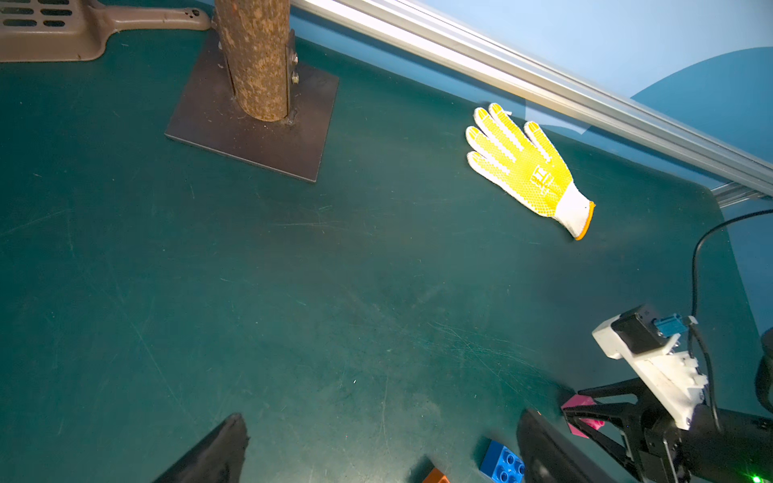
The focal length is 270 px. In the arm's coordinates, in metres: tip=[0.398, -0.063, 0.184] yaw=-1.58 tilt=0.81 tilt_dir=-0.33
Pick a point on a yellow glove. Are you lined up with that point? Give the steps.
Yellow glove: at (519, 163)
Spot straight below the gripper: (324, 366)
Gap right in the image ≈ 0.260 m
Gap up in the image ≈ 0.249 m
Image right, in the arm's axes = (cos(yaw), sin(yaw)) = (cos(-1.58), sin(-1.58)) = (-0.009, -1.000)
Image up, in the arm's axes = (-sin(yaw), cos(yaw)) = (1.000, -0.009)
Move = gap right × image right + gap up × image up = 0.260 × (-0.009, -1.000) + 0.249 × (1.000, -0.009) = (0.247, -0.262) m
Target = tip + move = (0.398, -0.063) + (0.247, -0.262) = (0.645, -0.325) m
Length of the move = √(0.247² + (-0.262)²) = 0.360 m
Lined up (within 0.02 m)? 0.360 ≥ 0.02, so no
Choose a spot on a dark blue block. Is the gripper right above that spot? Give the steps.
Dark blue block: at (503, 467)
Spot straight below the gripper: (324, 366)
Gap right in the image ≈ 0.176 m
Gap up in the image ≈ -0.089 m
Image right, in the arm's axes = (cos(yaw), sin(yaw)) = (cos(-1.58), sin(-1.58)) = (-0.009, -1.000)
Image up, in the arm's axes = (-sin(yaw), cos(yaw)) = (1.000, -0.009)
Move = gap right × image right + gap up × image up = 0.176 × (-0.009, -1.000) + (-0.089) × (1.000, -0.009) = (-0.091, -0.175) m
Target = tip + move = (0.398, -0.063) + (-0.091, -0.175) = (0.307, -0.238) m
Length of the move = √((-0.091)² + (-0.175)²) = 0.197 m
Lined up (within 0.02 m)? 0.197 ≥ 0.02, so no
